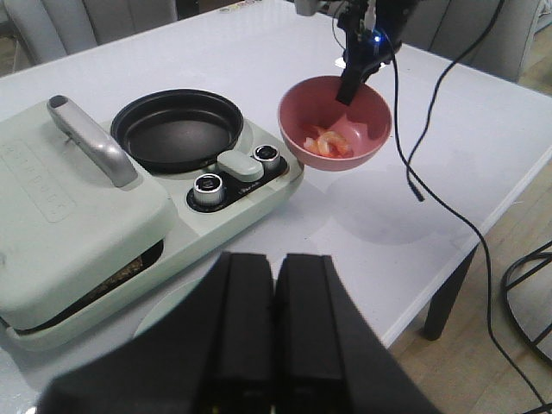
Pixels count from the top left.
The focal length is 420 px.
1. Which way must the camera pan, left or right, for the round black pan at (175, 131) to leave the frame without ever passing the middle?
right
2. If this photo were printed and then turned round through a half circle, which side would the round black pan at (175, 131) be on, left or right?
right
